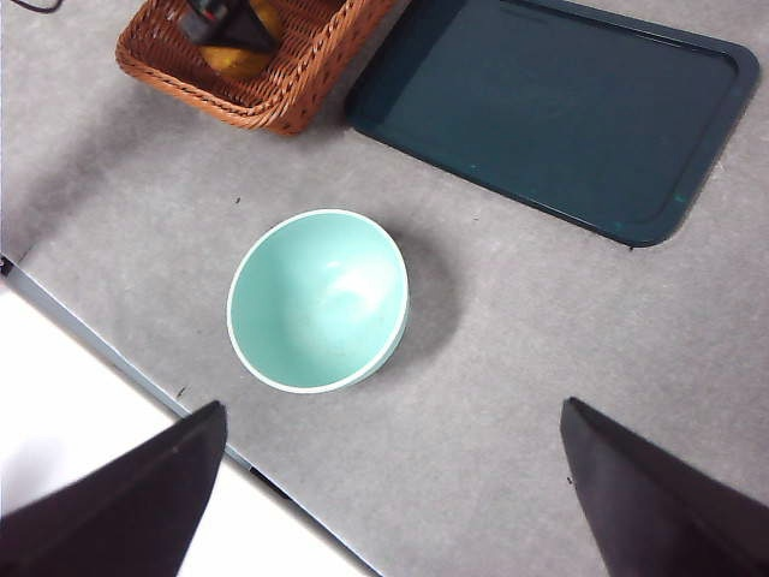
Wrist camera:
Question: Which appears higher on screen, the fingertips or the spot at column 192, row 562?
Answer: The fingertips.

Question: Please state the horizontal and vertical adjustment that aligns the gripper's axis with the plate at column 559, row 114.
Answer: Right: 11.9 cm; up: 4.6 cm.

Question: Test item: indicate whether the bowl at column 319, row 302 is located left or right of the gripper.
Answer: Left.

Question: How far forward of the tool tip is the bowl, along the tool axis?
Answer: 26.1 cm.

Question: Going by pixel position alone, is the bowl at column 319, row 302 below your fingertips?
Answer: No.

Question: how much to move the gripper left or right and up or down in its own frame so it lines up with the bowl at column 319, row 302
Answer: Left: 5.5 cm; down: 8.2 cm.

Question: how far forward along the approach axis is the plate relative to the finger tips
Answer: 30.8 cm.

